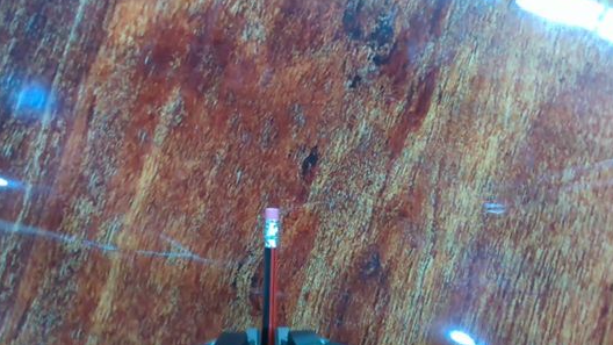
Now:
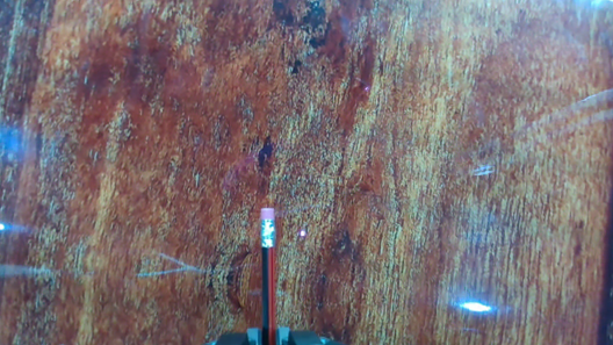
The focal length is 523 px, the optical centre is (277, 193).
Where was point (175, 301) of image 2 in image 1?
[197, 293]
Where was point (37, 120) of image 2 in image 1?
[92, 91]
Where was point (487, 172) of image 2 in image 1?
[527, 218]
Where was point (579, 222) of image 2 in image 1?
[611, 284]
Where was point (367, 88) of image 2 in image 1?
[422, 115]
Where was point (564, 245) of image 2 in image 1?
[591, 305]
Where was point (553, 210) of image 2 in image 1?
[586, 268]
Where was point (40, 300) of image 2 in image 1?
[65, 269]
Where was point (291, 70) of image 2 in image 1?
[350, 84]
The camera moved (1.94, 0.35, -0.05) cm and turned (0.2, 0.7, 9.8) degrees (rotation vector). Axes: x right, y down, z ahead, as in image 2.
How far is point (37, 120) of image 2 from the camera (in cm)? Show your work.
Same point in image 1: (92, 91)
Lens distortion: small
Without the rotation = (92, 91) rotated by (-0.2, -0.7, -9.8) degrees = (70, 126)
Disparity in x = 70 - 37 = 33 px
Pixels from centre = 70 - 277 = -207 px
Depth = (focal length × move right - pixels from centre × move ahead) / disparity = (523 × 1.94 - (-207) × (-0.05)) / 33 = (1014.62 - 10.35) / 33 = 1004.27 / 33 = 30.4 cm
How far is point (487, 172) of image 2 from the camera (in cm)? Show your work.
Same point in image 1: (527, 218)
Lens distortion: small
Without the rotation = (527, 218) rotated by (-0.2, -0.7, -9.8) degrees = (520, 178)
Disparity in x = 520 - 487 = 33 px
Pixels from centre = 520 - 277 = 243 px
Depth = (focal length × move right - pixels from centre × move ahead) / disparity = (523 × 1.94 - 243 × (-0.05)) / 33 = (1014.62 - (-12.15)) / 33 = 1026.77 / 33 = 31.1 cm
